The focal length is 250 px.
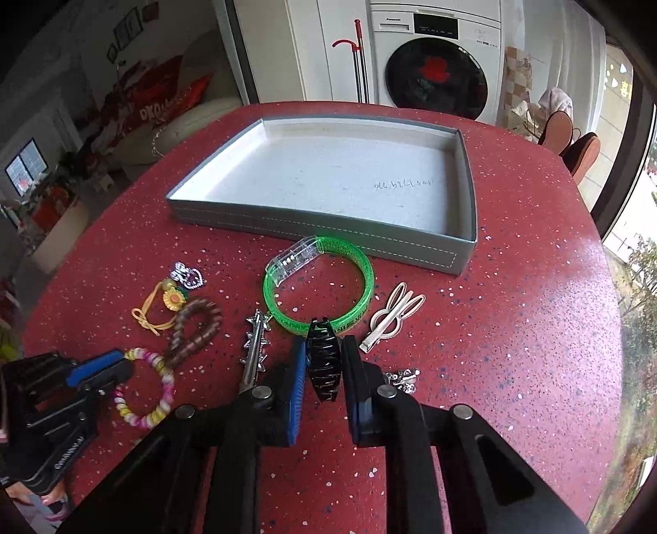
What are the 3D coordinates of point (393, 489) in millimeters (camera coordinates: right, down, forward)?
(16, 46, 40)

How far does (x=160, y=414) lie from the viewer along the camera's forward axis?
13.3 centimetres

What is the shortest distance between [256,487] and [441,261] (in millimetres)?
167

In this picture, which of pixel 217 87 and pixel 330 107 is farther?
pixel 217 87

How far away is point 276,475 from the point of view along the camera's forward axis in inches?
4.30

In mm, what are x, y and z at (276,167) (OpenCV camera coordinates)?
(-54, -135, 278)

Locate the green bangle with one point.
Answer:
(320, 284)

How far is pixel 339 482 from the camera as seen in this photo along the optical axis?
104 mm

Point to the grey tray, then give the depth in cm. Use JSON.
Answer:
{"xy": [288, 222], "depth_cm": 18.8}

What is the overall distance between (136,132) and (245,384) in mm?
1941

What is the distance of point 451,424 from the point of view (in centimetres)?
5.8

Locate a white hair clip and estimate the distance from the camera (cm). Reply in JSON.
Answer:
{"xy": [390, 316], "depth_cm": 15.7}

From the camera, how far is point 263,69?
0.833 m

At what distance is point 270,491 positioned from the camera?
0.103 metres

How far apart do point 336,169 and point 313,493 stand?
28.5cm

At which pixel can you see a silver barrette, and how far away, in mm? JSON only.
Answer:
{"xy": [255, 349], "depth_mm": 149}

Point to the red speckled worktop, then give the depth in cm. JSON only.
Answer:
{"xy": [513, 288], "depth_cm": 15.3}

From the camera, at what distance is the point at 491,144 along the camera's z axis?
0.928 feet

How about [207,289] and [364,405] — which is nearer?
[364,405]

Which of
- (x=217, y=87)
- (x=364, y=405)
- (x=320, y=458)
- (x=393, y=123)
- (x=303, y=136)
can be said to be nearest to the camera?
(x=364, y=405)

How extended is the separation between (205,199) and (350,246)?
19.6cm

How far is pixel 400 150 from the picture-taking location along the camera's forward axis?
0.272 metres
